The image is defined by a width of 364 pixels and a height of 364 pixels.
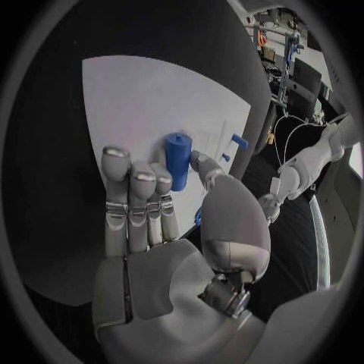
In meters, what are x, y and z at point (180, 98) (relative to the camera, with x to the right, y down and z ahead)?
(0.002, -0.080, 0.107)

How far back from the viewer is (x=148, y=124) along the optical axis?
0.332 feet

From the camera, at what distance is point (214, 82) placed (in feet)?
0.394

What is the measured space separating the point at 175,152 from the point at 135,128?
48 millimetres

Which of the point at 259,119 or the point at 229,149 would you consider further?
the point at 259,119

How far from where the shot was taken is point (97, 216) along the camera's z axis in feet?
0.373

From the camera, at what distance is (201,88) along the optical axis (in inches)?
4.53

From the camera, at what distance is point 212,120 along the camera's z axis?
0.159m

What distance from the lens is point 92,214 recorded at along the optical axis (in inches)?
4.20

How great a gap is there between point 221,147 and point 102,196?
0.233 meters

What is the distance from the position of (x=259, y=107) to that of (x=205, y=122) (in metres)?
0.366

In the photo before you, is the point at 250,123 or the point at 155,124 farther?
the point at 250,123

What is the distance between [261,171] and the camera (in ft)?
5.914

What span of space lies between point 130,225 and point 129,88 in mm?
100

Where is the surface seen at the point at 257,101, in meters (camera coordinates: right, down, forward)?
(0.292, -0.236, 0.262)

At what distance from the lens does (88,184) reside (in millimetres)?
90

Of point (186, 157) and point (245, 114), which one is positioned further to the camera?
point (245, 114)

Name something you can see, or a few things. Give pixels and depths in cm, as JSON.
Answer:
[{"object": "cylinder", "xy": [177, 159], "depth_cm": 11.5}, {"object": "board", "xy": [144, 99], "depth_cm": 8.5}]
